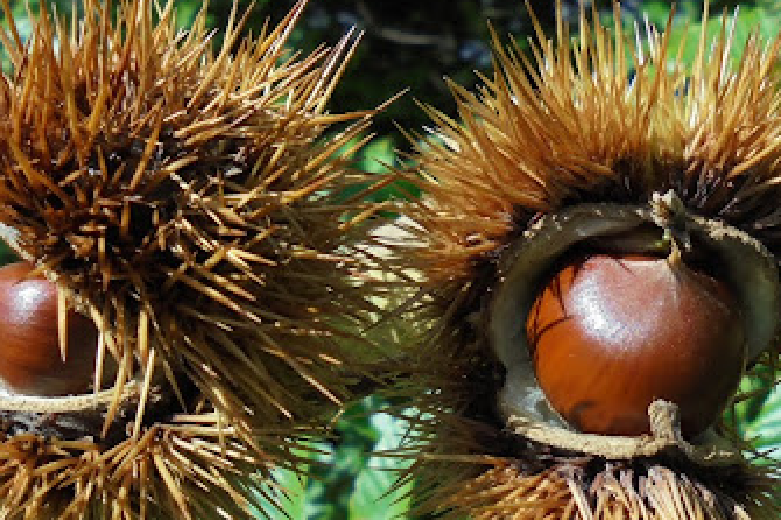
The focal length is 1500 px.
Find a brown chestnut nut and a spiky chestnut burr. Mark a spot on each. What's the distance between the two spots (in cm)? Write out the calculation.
Brown chestnut nut: pixel (635, 341), depth ≈ 17.4 cm
Spiky chestnut burr: pixel (600, 208), depth ≈ 18.3 cm
Gap in the image plane ≈ 1.7 cm
Depth gap = 18.3 − 17.4 = 0.9 cm
Distance = √(gap in the image plane² + depth gap²) = √(1.7² + 0.9²) = 1.9 cm
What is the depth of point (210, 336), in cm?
17.7
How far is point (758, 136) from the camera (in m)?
0.178
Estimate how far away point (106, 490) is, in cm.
17.8
